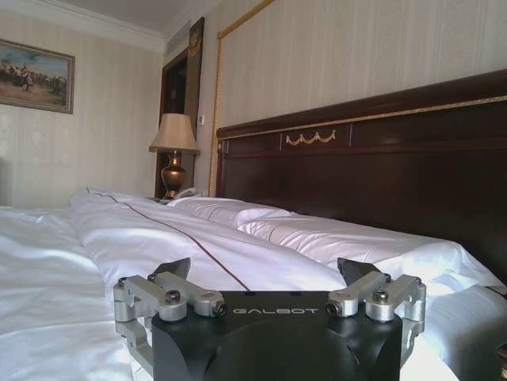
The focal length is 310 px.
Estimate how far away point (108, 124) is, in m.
3.462
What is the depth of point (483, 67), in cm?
96.4
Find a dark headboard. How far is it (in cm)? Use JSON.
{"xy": [410, 160], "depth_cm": 110.5}
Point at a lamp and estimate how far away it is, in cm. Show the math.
Pixel: (175, 138)
Endpoints: (164, 113), (183, 181)
Apparent span = √((183 − 164)² + (181 − 113)²) = 71 px
Real span ≈ 58.6 cm
Distance = focal length × real span / apparent span = 310 × 58.6 / 71 = 255.9 cm
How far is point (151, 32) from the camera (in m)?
3.639
